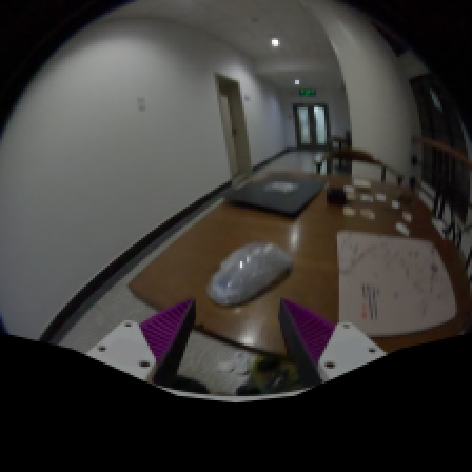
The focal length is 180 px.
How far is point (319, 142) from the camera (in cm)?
551.6
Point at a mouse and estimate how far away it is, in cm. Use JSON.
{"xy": [247, 270], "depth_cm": 22.8}
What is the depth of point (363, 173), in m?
1.43
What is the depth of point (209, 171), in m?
2.63
